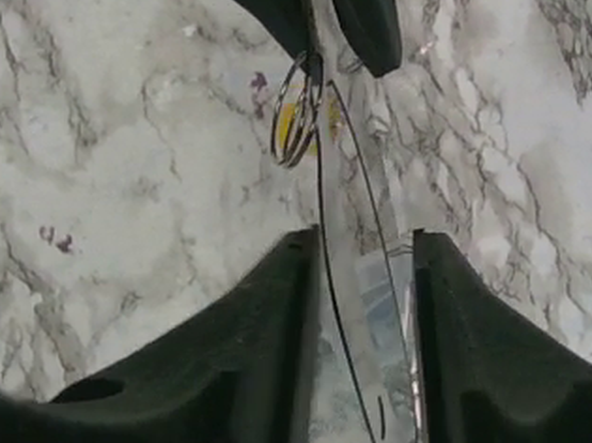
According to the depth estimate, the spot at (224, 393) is 2.9 inches from the camera.
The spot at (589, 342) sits 15.1 inches from the camera.
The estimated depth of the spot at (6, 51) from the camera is 16.1 inches.
